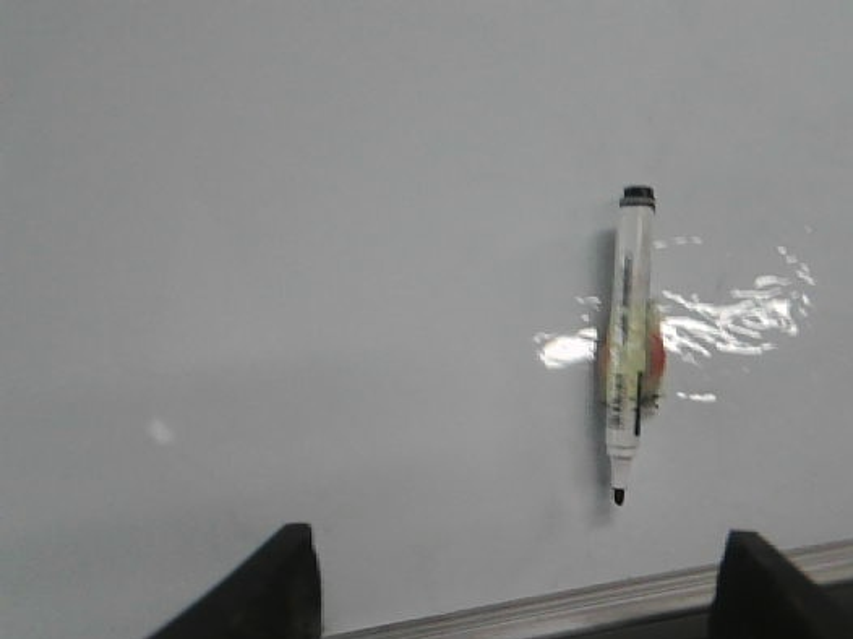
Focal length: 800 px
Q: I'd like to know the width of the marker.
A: 1.6 centimeters
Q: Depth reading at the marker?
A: 33.3 centimeters
